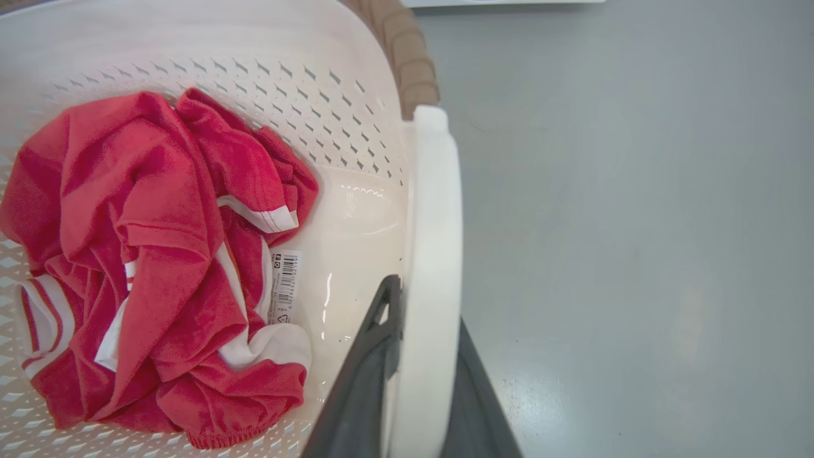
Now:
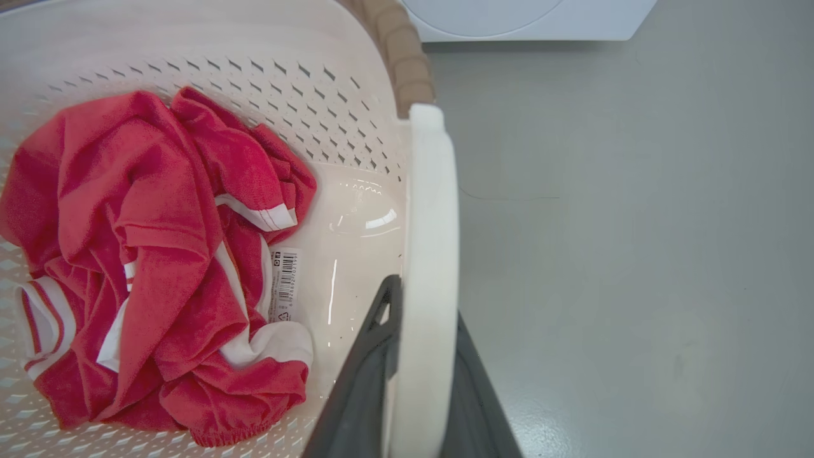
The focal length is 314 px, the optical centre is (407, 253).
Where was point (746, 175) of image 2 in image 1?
[741, 182]
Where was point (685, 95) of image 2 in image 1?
[685, 106]
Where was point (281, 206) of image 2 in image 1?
moved
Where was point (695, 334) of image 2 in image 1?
[687, 329]
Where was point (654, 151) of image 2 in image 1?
[653, 158]
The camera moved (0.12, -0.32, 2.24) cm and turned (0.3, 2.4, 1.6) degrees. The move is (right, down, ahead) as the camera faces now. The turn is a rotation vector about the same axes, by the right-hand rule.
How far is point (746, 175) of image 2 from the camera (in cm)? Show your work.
Match in image 1: (741, 182)
Lens distortion: too large to triangulate
Depth ≈ 18.6 cm
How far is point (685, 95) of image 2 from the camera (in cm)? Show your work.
Match in image 1: (685, 106)
Lens distortion: too large to triangulate
Depth ≈ 19.6 cm
